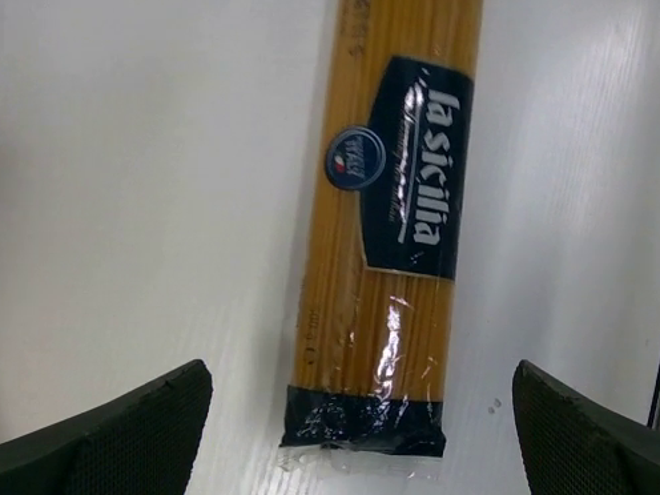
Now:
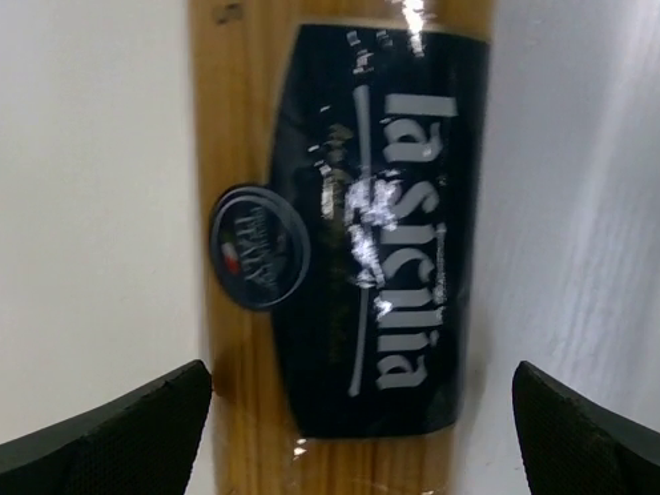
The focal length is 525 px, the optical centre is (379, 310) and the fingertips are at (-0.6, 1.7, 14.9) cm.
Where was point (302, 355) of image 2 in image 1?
[374, 215]
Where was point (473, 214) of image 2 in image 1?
[465, 161]
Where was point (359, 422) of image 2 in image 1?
[401, 260]
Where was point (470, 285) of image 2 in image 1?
[462, 202]
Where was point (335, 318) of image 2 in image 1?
[394, 195]
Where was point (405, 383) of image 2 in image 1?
[428, 241]
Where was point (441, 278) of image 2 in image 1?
[448, 187]
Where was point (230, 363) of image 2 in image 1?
[327, 224]
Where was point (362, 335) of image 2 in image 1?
[408, 207]
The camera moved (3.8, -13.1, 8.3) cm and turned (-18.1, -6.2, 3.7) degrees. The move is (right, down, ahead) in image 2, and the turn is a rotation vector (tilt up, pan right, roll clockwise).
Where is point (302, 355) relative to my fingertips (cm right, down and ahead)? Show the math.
In image 1: (374, 215)
Lens distortion: small
Corrected for the turn = (374, 215) rotated by (18.1, 6.2, -3.7) degrees = (421, 24)
Disparity in y = 24 - 355 = -331 px
Pixels from centre = 24 - 310 = -286 px
Depth = (focal length × move down - pixels from centre × move ahead) / disparity = (525 × (-13.1) - (-286) × 8.3) / (-331) = (-6877.5 - (-2373.8)) / (-331) = -4503.7 / (-331) = 13.6 cm
Right of the camera = (x - centre x) × depth / focal length = (302 - 379) × 13.6 / 525 = -2.0 cm
Down from the camera = (y - centre y) × depth / focal length = (355 - 310) × 13.6 / 525 = 1.2 cm
Offset = (right, down, depth) - fingertips = (-2.0, 1.2, 13.6) - (-0.6, 1.7, 14.9) = (-1.4, -0.5, -1.3) cm
Would the fingertips close on that exact spot? maybe
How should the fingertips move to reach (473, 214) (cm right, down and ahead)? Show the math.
In image 1: (465, 161)
Lens distortion: small
Corrected for the turn = (465, 161) rotated by (18.1, 6.2, -3.7) degrees = (527, -59)
Disparity in y = -59 - 214 = -273 px
Pixels from centre = -59 - 310 = -369 px
Depth = (focal length × move down - pixels from centre × move ahead) / disparity = (525 × (-13.1) - (-369) × 8.3) / (-273) = (-6877.5 - (-3062.7)) / (-273) = -3814.8 / (-273) = 14.0 cm
Right of the camera = (x - centre x) × depth / focal length = (473 - 379) × 14.0 / 525 = 2.5 cm
Down from the camera = (y - centre y) × depth / focal length = (214 - 310) × 14.0 / 525 = -2.6 cm
Offset = (right, down, depth) - fingertips = (2.5, -2.6, 14.0) - (-0.6, 1.7, 14.9) = (3.1, -4.3, -0.9) cm
Would the fingertips close on that exact spot? no
